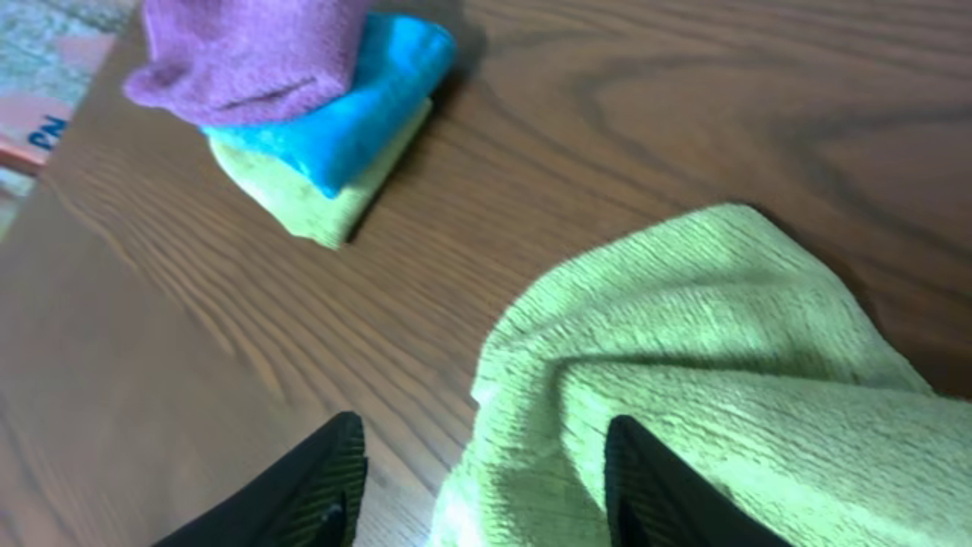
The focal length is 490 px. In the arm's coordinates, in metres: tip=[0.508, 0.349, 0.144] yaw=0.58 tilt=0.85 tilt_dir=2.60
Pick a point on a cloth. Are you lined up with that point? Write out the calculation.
Cloth: pixel (693, 328)
Going straight down, the gripper lands at: (625, 442)
Error right in the image: about 0.035 m
Error up in the image: about 0.041 m
Image right, in the arm's axes = (cos(yaw), sin(yaw)) = (cos(0.58), sin(0.58)) = (0.836, 0.548)
Image up, in the arm's axes = (-sin(yaw), cos(yaw)) = (-0.548, 0.836)
Move = error right * image right + error up * image up = 0.035 * (0.836, 0.548) + 0.041 * (-0.548, 0.836) = (0.007, 0.053) m
Goal = tip + move = (0.508, 0.349) + (0.007, 0.053) = (0.515, 0.402) m
Distance to move = sqrt(0.007^2 + 0.053^2) = 0.053 m
Lined up (within 0.02 m)? 0.053 >= 0.02, so no
